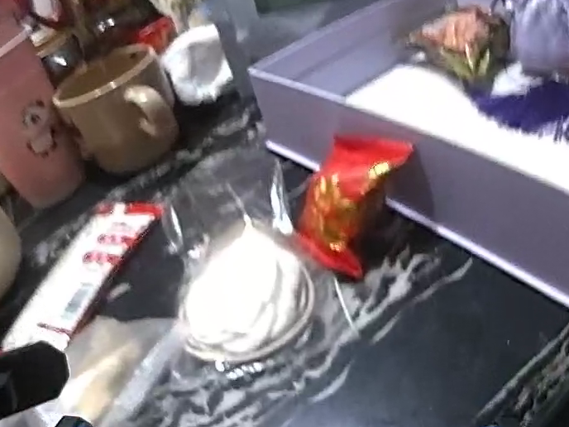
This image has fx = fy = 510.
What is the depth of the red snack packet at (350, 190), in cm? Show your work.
Real size ≈ 6.5 cm
Edges: (321, 264), (372, 138)
Size in pixels = √((372 − 321)² + (264 − 138)²) = 136 px
Distance from the camera = focal length × real size / size in pixels = 510 × 6.5 / 136 = 24.4 cm
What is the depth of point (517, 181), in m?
0.18
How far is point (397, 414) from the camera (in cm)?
19.1
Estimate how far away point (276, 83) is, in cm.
27.5
